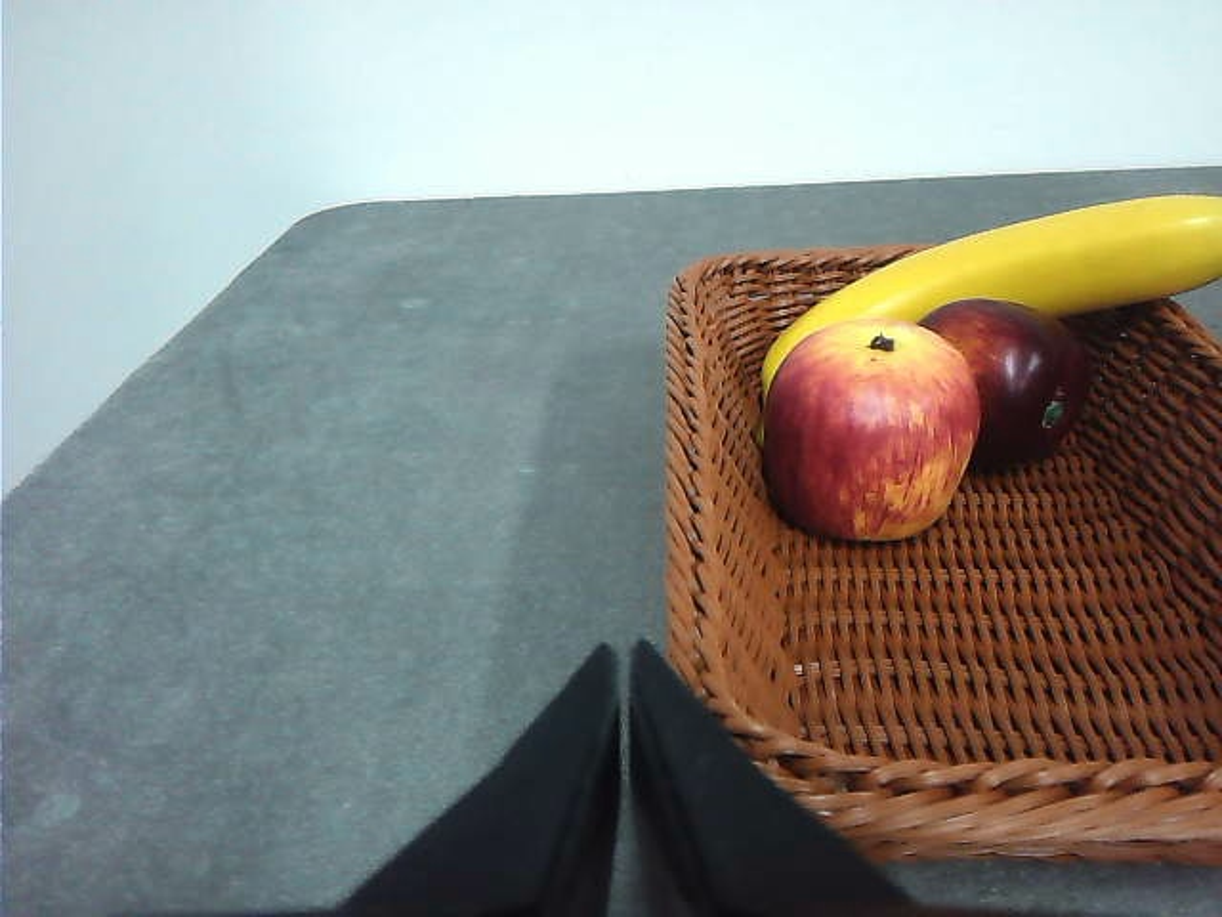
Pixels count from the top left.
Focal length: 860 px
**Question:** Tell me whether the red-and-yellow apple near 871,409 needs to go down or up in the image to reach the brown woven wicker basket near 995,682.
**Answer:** down

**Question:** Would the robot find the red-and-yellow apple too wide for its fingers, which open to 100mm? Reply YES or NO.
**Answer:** NO

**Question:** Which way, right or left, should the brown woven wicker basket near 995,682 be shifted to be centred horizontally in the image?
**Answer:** left

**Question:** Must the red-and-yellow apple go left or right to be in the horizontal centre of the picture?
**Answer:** left

